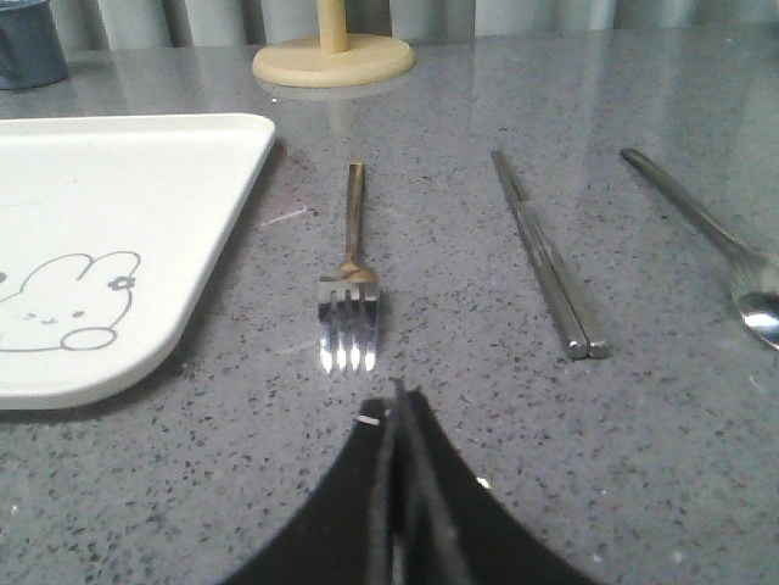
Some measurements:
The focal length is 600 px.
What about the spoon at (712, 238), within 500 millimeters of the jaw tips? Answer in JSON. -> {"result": true}
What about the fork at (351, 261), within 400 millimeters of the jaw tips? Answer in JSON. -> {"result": true}
